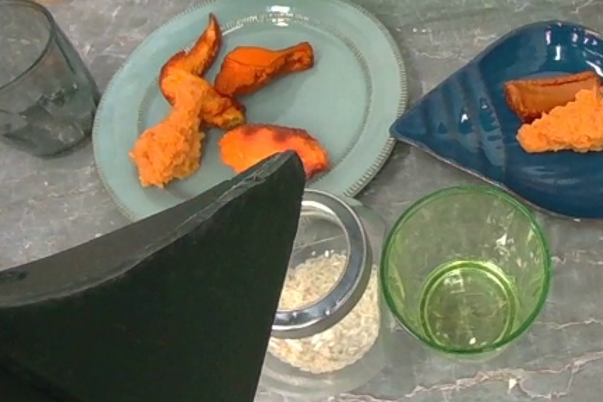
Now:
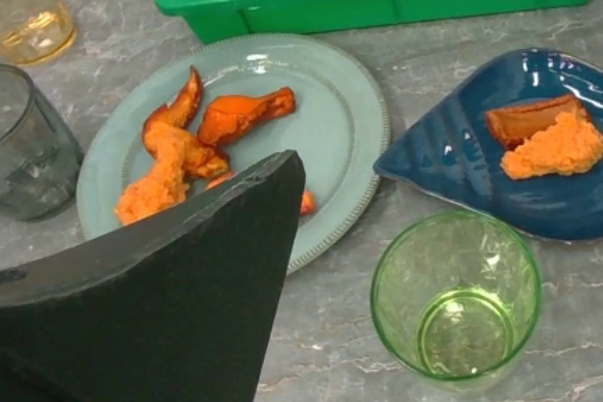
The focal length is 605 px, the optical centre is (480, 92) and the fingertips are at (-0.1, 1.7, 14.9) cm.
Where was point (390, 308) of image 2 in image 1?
[397, 274]
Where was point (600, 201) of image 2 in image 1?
out of view
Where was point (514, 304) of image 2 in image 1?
[519, 279]
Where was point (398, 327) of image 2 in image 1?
[404, 292]
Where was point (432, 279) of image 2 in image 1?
[439, 248]
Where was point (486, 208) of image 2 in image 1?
[498, 179]
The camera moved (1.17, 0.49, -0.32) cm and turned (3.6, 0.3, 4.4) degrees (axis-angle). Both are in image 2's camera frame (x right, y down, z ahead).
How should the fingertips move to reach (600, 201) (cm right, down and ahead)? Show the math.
Match in image 1: out of view, so can't triangulate
Estimated depth ~ 40.0 cm
Right of the camera = (x - centre x) * depth / focal length = (600 - 480) * 40.0 / 605 = 7.9 cm
Down from the camera = (y - centre y) * depth / focal length = (201 - 92) * 40.0 / 605 = 7.2 cm
From the fingertips = (right, down, depth) - fingertips = (7.9, 7.2, 40.0) - (-0.1, 1.7, 14.9) = (8.0, 5.5, 25.1) cm
Between the fingers? no
